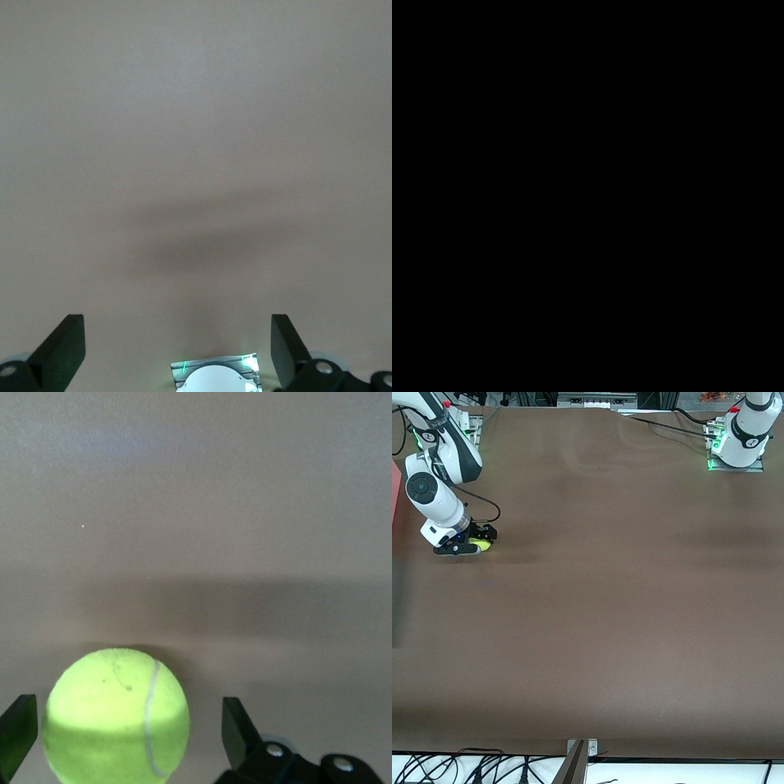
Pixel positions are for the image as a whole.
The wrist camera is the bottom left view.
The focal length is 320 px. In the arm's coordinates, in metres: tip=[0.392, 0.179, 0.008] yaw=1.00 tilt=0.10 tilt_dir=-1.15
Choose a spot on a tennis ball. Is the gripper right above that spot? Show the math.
Tennis ball: pixel (116, 716)
Where the gripper would land: (132, 704)
Error right in the image ≈ -0.003 m
Error up in the image ≈ 0.014 m, after correcting for the viewing angle (in raw pixels, the point is below the landing spot)
Image right, in the arm's axes = (cos(yaw), sin(yaw)) = (cos(1.00), sin(1.00)) = (0.540, 0.841)
Image up, in the arm's axes = (-sin(yaw), cos(yaw)) = (-0.841, 0.540)
Move = error right × image right + error up × image up = -0.003 × (0.540, 0.841) + 0.014 × (-0.841, 0.540) = (-0.013, 0.005) m
New position = tip + move = (0.392, 0.179) + (-0.013, 0.005) = (0.379, 0.184) m
Distance to move = √((-0.013)² + 0.005²) = 0.014 m
Lined up (within 0.02 m)? 0.014 < 0.02, so yes
